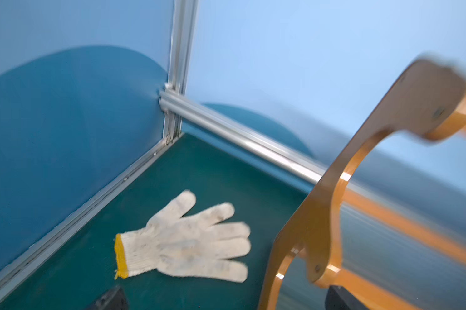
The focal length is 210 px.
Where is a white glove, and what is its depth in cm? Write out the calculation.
Location: (185, 247)
Opposite edges: (124, 232), (247, 237)
Size in the image = √((247 − 124)² + (237 − 232)²) = 123 px
Real size ≈ 18.7 cm
Depth = focal length × real size / size in the image = 210 × 18.7 / 123 = 31.9 cm
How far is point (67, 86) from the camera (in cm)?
25.2
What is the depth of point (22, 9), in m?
0.187
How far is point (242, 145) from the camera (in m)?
0.447
